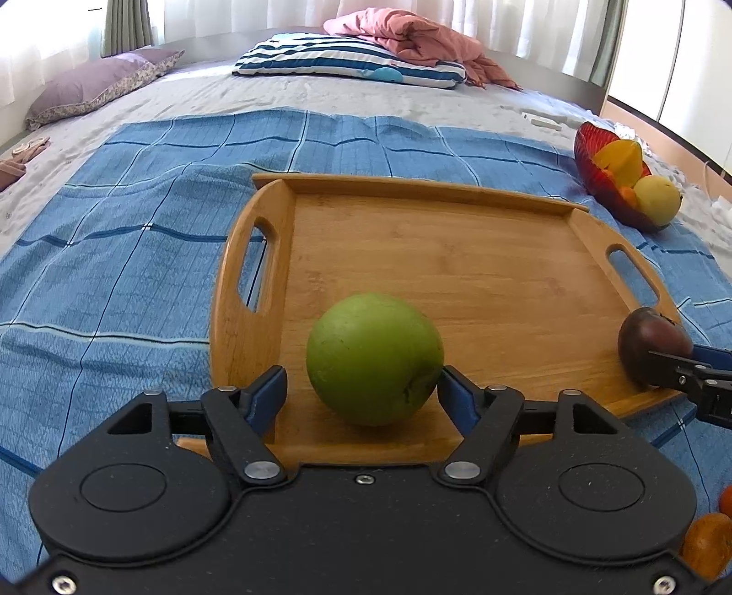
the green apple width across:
6 cm.
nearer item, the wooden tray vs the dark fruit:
The dark fruit.
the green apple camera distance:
12 cm.
